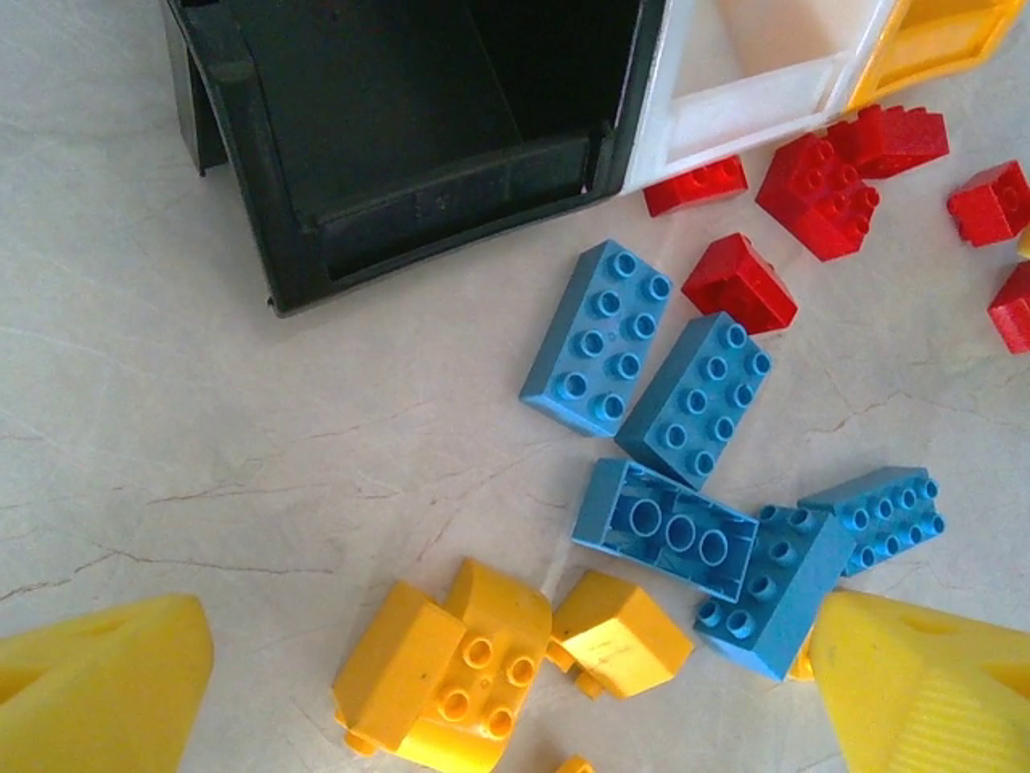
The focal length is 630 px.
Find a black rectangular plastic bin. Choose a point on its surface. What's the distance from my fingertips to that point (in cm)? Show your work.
Where the fingertips would meet: pixel (511, 627), depth ≈ 9.3 cm
Black rectangular plastic bin: pixel (391, 132), depth ≈ 21.2 cm
Ahead = object depth − fingertip depth = 21.2 − 9.3 = 11.9 cm
Right of the fingertips ≈ -3.9 cm
Down from the fingertips ≈ -12.1 cm
Straight-line distance = √(ahead² + right² + down²) = √(11.9² + (-3.9)² + (-12.1)²) = 17.4 cm
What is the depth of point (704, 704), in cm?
24.8
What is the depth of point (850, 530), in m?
0.259
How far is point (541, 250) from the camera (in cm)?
23.4
